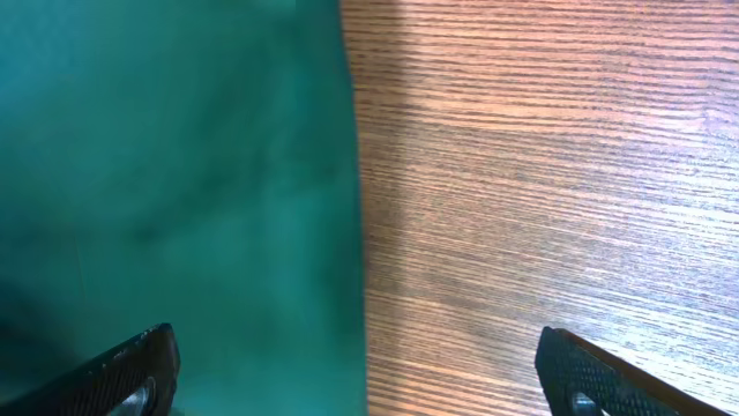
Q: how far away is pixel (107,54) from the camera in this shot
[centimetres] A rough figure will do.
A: Roughly 19 centimetres from the viewpoint.
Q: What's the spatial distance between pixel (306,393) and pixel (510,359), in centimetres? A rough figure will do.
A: It comes to 11 centimetres.
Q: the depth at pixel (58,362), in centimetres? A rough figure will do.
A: I'd say 23 centimetres.
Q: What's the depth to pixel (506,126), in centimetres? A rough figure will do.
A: Estimated at 16 centimetres.
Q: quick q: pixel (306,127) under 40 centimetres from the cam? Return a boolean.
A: True
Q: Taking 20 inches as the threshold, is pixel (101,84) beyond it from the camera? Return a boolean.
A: False
